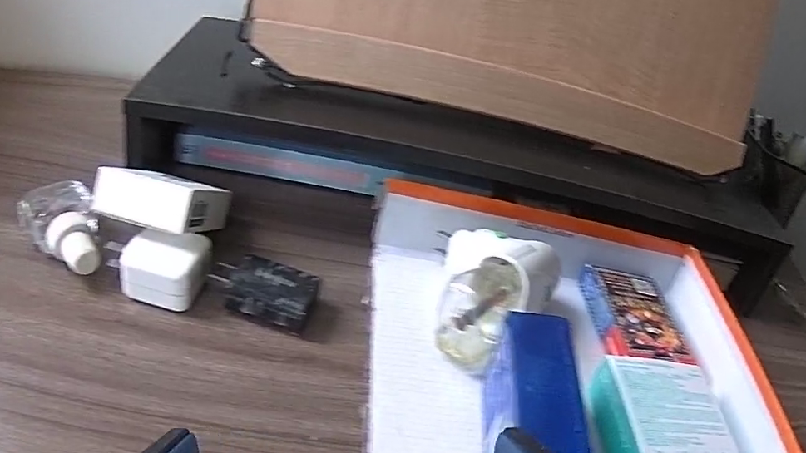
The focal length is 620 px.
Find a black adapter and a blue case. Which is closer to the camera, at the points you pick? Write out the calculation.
Black adapter: pixel (268, 296), depth ≈ 32.3 cm
Blue case: pixel (543, 386), depth ≈ 25.0 cm
Comparison: 25.0 < 32.3
Closer to the camera: blue case
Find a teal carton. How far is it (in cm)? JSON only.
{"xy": [665, 418], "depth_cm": 28.2}
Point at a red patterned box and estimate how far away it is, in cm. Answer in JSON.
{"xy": [643, 312], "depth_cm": 36.9}
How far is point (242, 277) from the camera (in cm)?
32.8
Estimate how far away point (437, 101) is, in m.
0.397
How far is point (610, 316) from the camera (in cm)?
36.0
